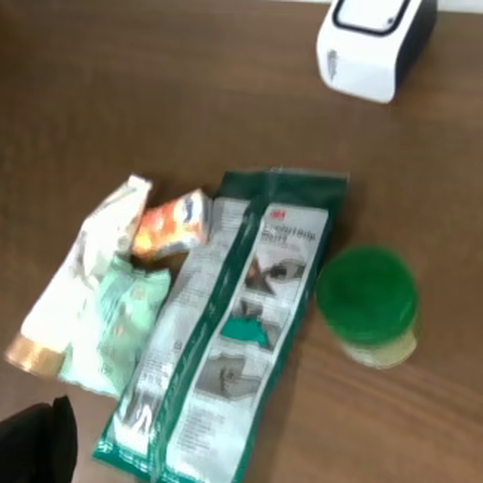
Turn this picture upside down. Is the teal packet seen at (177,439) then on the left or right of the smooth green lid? Right
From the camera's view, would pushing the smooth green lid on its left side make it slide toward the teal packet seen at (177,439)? No
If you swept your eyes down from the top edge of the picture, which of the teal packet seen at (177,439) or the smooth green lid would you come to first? The smooth green lid
